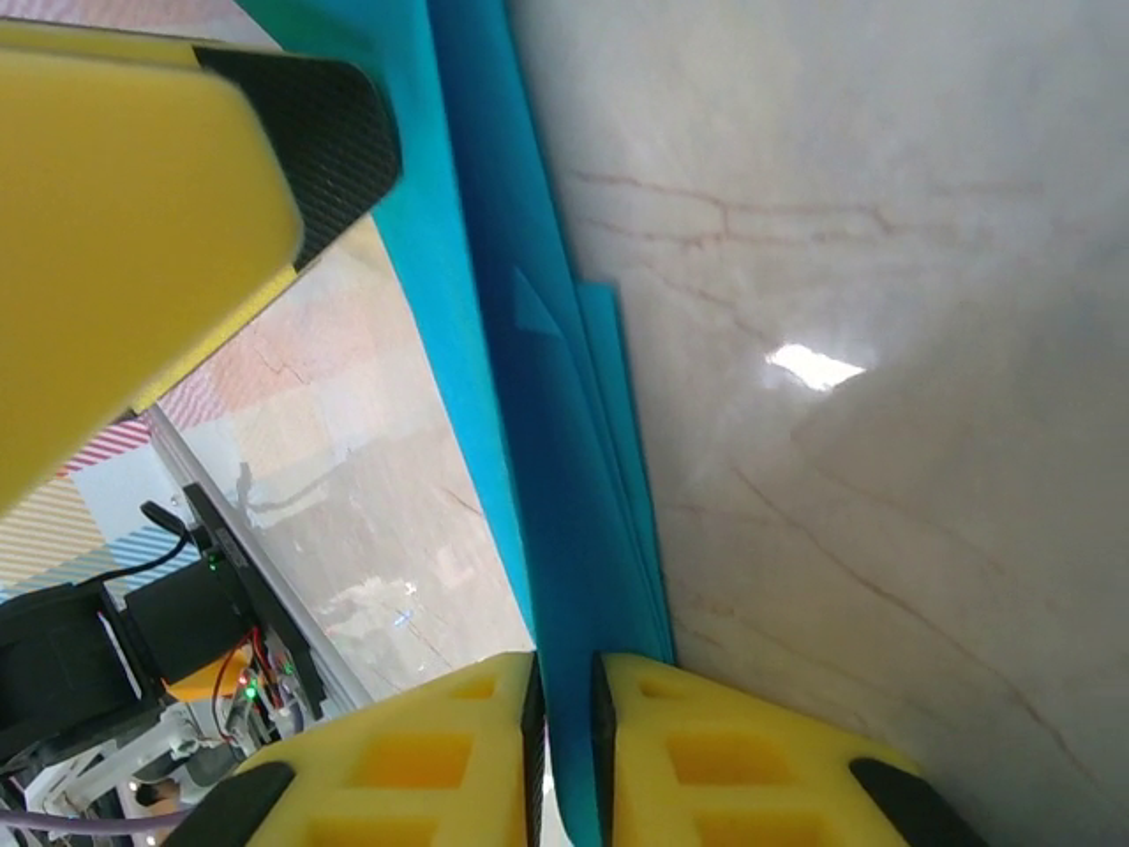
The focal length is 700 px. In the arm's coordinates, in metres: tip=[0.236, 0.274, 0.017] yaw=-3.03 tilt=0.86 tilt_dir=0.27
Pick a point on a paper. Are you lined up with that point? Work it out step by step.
Paper: pixel (531, 459)
Going straight down, the gripper lands at: (567, 687)
Offset right in the image ≈ -0.007 m
Offset up in the image ≈ 0.033 m
Image right, in the arm's axes = (cos(yaw), sin(yaw)) = (cos(-3.03), sin(-3.03)) = (-0.994, -0.111)
Image up, in the arm's axes = (-sin(yaw), cos(yaw)) = (0.111, -0.994)
Move = offset right × image right + offset up × image up = -0.007 × (-0.994, -0.111) + 0.033 × (0.111, -0.994) = (0.011, -0.032) m
Target = tip + move = (0.236, 0.274) + (0.011, -0.032) = (0.247, 0.242) m
Distance to move = √(0.011² + (-0.032)²) = 0.034 m
Lined up (within 0.02 m)? 0.034 ≥ 0.02, so no
